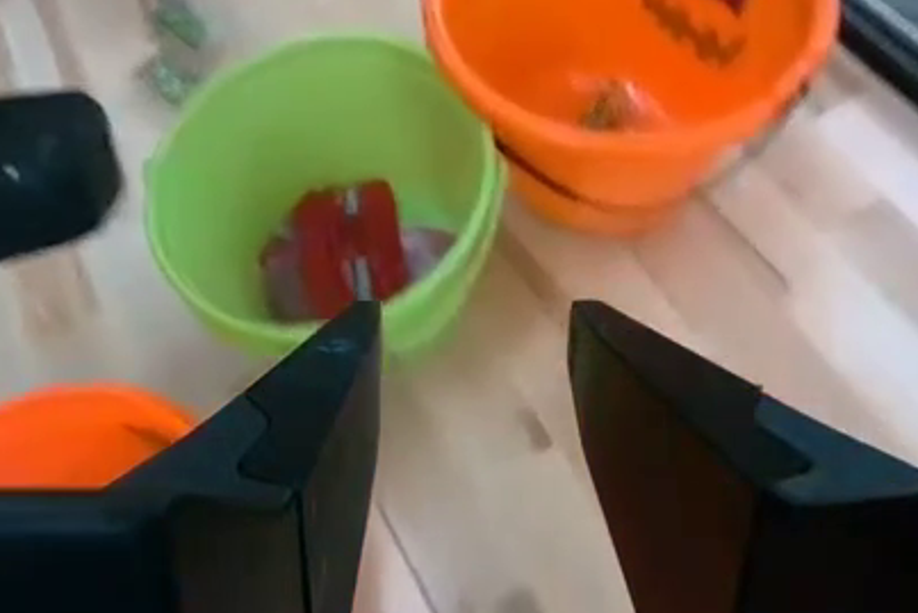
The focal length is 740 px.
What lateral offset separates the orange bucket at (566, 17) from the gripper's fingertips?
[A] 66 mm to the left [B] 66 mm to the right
B
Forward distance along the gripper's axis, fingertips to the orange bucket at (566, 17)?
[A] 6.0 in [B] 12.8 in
B
